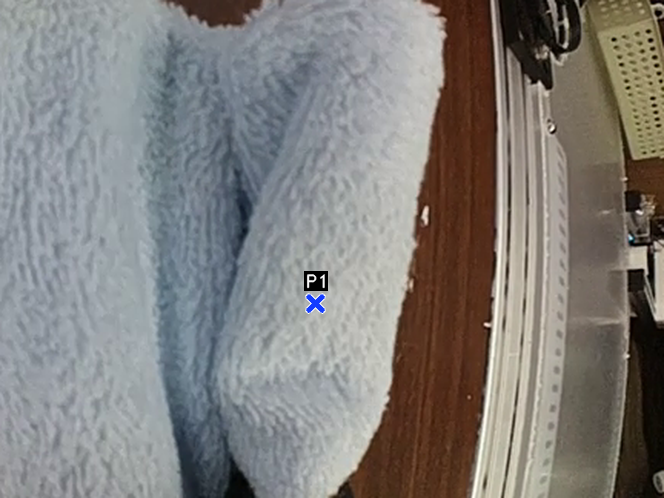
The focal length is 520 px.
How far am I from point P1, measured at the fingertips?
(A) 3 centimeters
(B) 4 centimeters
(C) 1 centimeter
B
